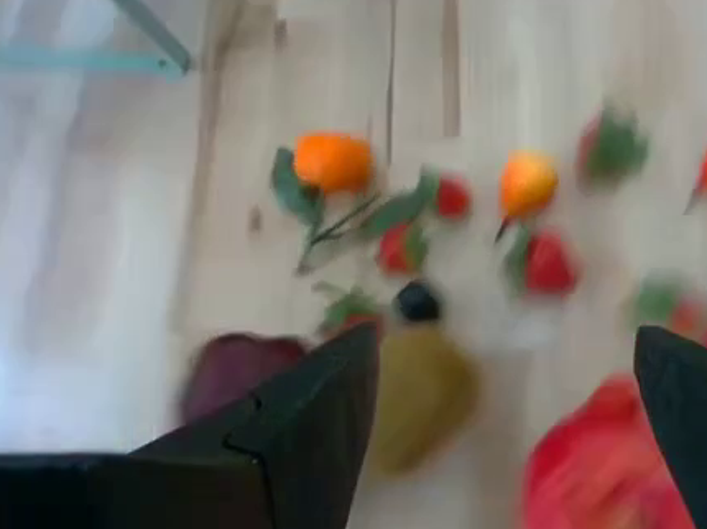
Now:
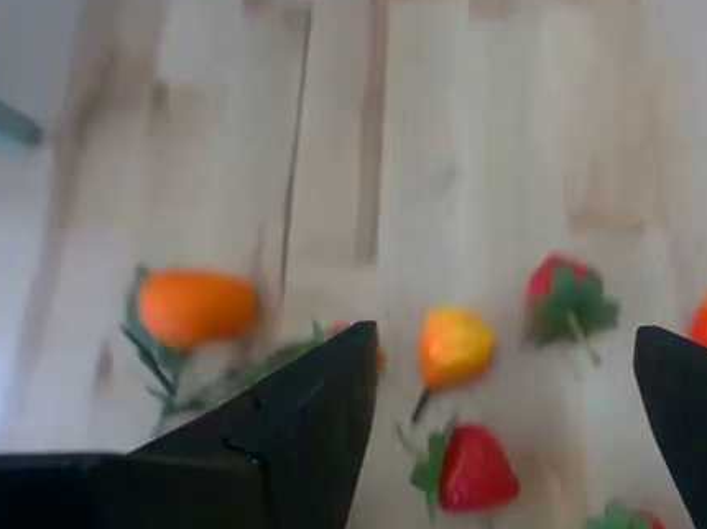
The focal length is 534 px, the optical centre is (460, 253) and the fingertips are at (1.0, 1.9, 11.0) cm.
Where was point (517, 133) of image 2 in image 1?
[563, 39]
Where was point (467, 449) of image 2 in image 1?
[539, 253]
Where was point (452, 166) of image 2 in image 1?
[515, 64]
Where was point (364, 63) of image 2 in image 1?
out of view
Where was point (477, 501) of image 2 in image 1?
[549, 288]
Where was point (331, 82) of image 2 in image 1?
[416, 14]
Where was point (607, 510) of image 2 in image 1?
[646, 288]
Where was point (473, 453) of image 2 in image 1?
[544, 256]
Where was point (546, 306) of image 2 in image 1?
[595, 151]
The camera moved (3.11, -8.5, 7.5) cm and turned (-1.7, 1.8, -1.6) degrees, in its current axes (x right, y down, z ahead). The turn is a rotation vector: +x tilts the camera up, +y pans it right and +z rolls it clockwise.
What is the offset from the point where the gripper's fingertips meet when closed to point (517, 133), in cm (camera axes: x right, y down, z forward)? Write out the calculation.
In image 1: (563, 39)
Lens distortion: small
Without the rotation = (563, 39) rotated by (1.7, -1.8, 1.6) degrees = (553, 24)
Parallax in y = 24 - 133 = -109 px
Pixels from centre = 24 - 253 = -229 px
Depth = (focal length * move down - pixels from centre * move ahead) / parallax = (534 * (-8.5) - (-229) * 7.5) / (-109) = (-4539 - (-1717.5)) / (-109) = -2821.5 / (-109) = 25.9 cm
Right of the camera = (x - centre x) * depth / focal length = (517 - 460) * 25.9 / 534 = 2.8 cm
Down from the camera = (y - centre y) * depth / focal length = (133 - 253) * 25.9 / 534 = -5.8 cm
From the fingertips = (right, down, depth) - fingertips = (2.8, -5.8, 25.9) - (1.0, 1.9, 11.0) = (1.8, -7.7, 14.9) cm
Is that point where the fingertips would close? no
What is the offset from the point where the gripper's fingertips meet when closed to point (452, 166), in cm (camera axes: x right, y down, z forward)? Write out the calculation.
In image 1: (515, 64)
Lens distortion: small
Without the rotation = (515, 64) rotated by (1.7, -1.8, 1.6) degrees = (504, 48)
Parallax in y = 48 - 166 = -118 px
Pixels from centre = 48 - 253 = -205 px
Depth = (focal length * move down - pixels from centre * move ahead) / parallax = (534 * (-8.5) - (-205) * 7.5) / (-118) = (-4539 - (-1537.5)) / (-118) = -3001.5 / (-118) = 25.4 cm
Right of the camera = (x - centre x) * depth / focal length = (452 - 460) * 25.4 / 534 = -0.4 cm
Down from the camera = (y - centre y) * depth / focal length = (166 - 253) * 25.4 / 534 = -4.1 cm
From the fingertips = (right, down, depth) - fingertips = (-0.4, -4.1, 25.4) - (1.0, 1.9, 11.0) = (-1.4, -6.0, 14.4) cm
Is that point where the fingertips would close? no
